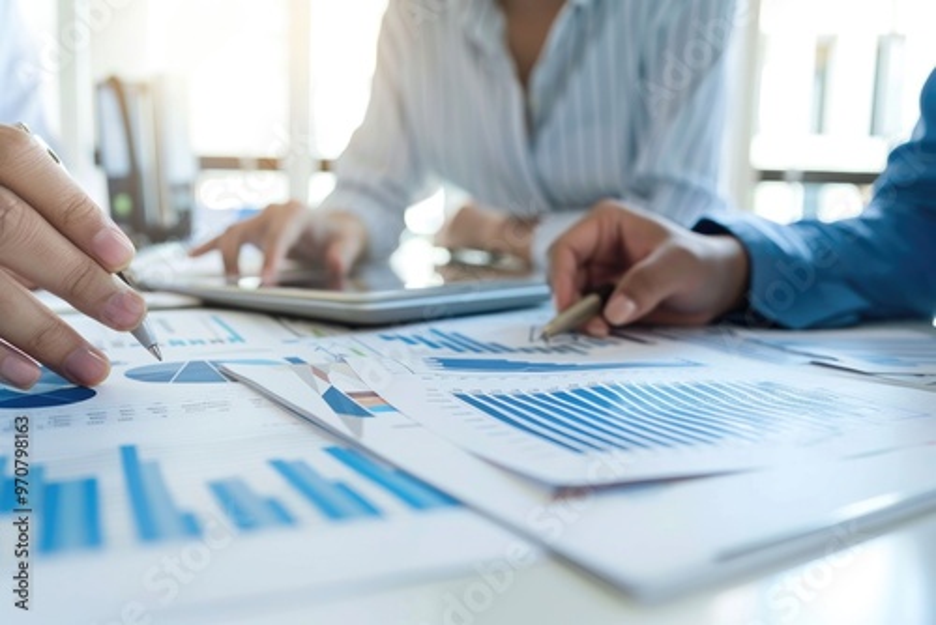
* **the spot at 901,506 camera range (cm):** 36.4
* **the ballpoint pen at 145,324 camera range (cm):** 48.7
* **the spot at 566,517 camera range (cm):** 35.1
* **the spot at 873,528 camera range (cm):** 35.7
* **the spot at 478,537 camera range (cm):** 34.3
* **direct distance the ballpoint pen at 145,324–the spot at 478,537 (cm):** 19.8
